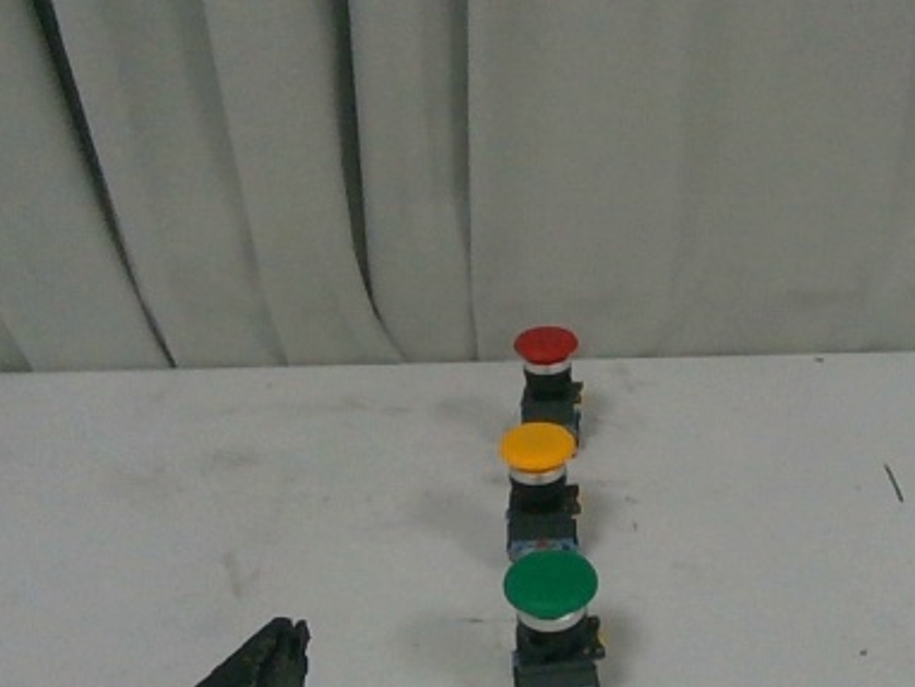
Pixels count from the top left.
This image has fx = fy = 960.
Input: Give a pixel on a yellow button, and its distance along the optical axis in millimetres. Answer in JSON.
Output: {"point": [543, 486], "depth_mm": 473}
